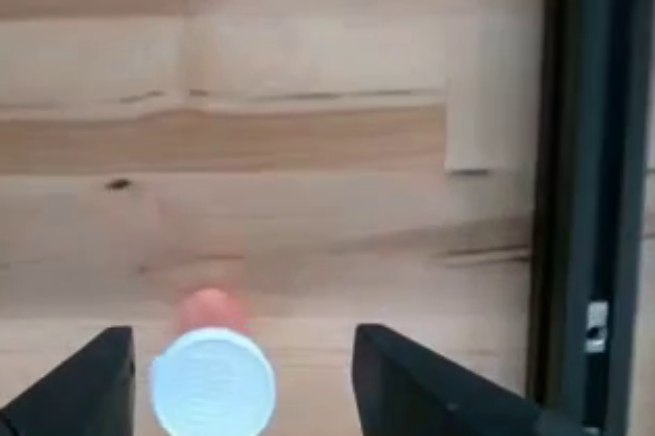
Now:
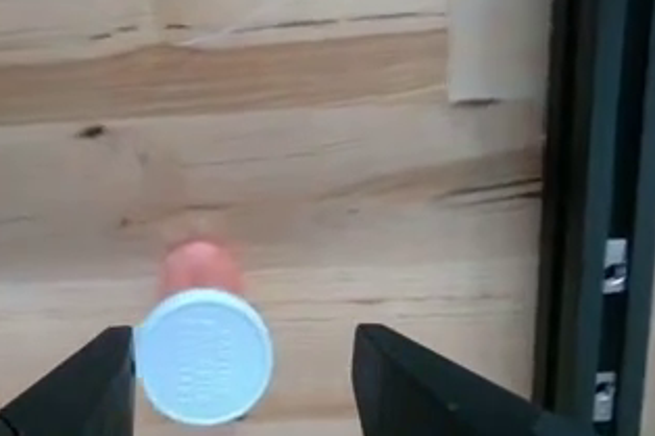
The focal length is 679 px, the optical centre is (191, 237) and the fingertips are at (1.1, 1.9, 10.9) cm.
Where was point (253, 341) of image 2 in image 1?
[258, 377]
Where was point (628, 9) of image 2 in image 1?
[607, 95]
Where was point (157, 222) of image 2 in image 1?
[173, 269]
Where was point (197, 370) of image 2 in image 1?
[206, 401]
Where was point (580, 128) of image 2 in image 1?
[565, 199]
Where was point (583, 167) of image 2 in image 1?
[566, 235]
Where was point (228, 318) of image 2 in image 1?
[236, 354]
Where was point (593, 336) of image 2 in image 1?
[577, 393]
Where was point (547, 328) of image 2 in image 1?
[535, 385]
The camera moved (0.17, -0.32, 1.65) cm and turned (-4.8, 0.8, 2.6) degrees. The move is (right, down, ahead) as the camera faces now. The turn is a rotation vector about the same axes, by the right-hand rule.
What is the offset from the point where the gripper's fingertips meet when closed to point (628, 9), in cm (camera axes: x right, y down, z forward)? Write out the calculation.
In image 1: (607, 95)
Lens distortion: small
With the camera's turn undone = (607, 95) rotated by (4.8, -0.8, -2.6) degrees = (595, 17)
Shift in x = 595 - 628 = -33 px
Pixels from centre = 595 - 191 = 404 px
Depth = (focal length * move right - pixels from centre * move ahead) / shift = (679 * 0.17 - 404 * 1.65) / (-33) = (115.43 - 666.6) / (-33) = -551.17 / (-33) = 16.7 cm
Right of the camera ≈ 10.9 cm
Down from the camera ≈ -5.7 cm
Offset = (right, down, depth) - fingertips = (10.9, -5.7, 16.7) - (1.1, 1.9, 10.9) = (9.8, -7.6, 5.8) cm
Between the fingers? no
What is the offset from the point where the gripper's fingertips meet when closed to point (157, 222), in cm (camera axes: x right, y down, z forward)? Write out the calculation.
In image 1: (173, 269)
Lens distortion: small
With the camera's turn undone = (173, 269) rotated by (4.8, -0.8, -2.6) degrees = (164, 213)
Shift in y = 213 - 222 = -9 px, too small to triangulate
Depth by eye ≈ 18.8 cm
Right of the camera = (x - centre x) * depth / focal length = (157 - 191) * 18.8 / 679 = -0.9 cm
Down from the camera = (y - centre y) * depth / focal length = (222 - 237) * 18.8 / 679 = -0.4 cm
Offset = (right, down, depth) - fingertips = (-0.9, -0.4, 18.8) - (1.1, 1.9, 10.9) = (-2.0, -2.3, 7.9) cm
Between the fingers? no
